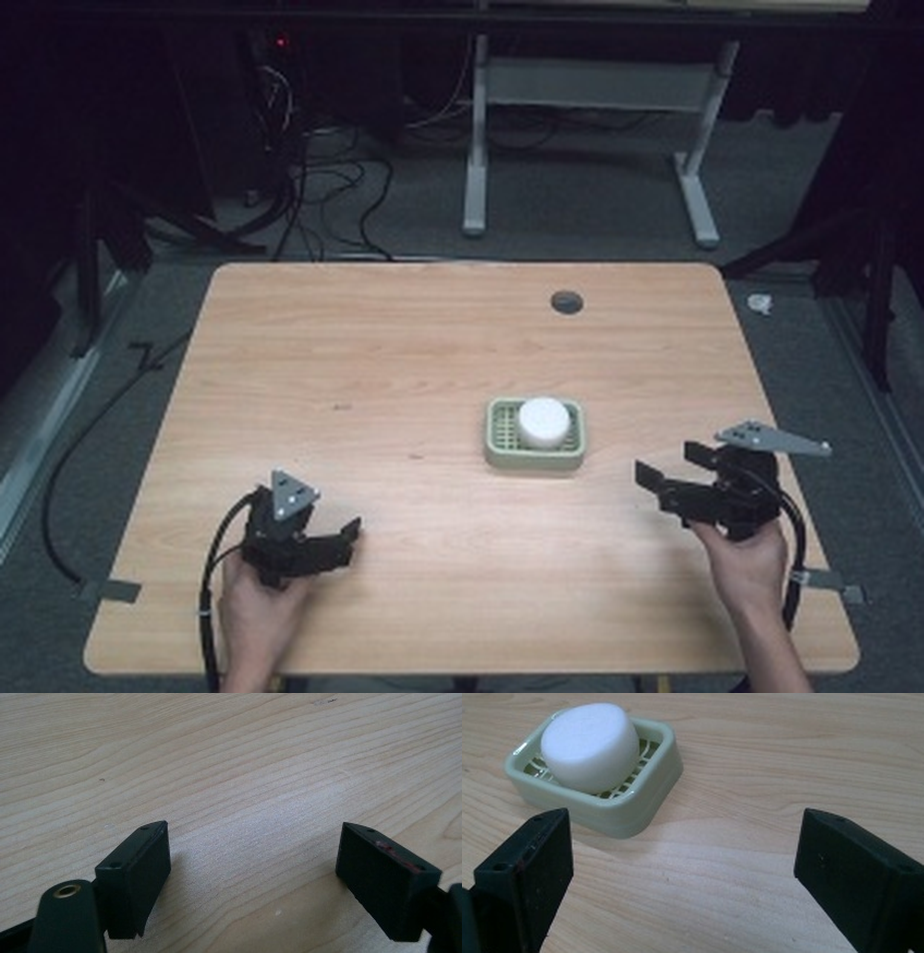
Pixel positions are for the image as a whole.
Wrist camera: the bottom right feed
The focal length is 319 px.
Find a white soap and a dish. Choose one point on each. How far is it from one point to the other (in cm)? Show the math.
White soap: pixel (590, 744), depth: about 20.4 cm
Dish: pixel (642, 806), depth: about 20.7 cm
Offset in the image plane: about 5.1 cm
Depth offset = 20.7 - 20.4 = 0.3 cm
Distance = sqrt(offset in the image plane^2 + depth offset^2) = sqrt(5.1^2 + 0.3^2) = 5.1 cm
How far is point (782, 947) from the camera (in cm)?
15.8
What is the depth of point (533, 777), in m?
0.23
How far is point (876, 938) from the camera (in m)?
0.07
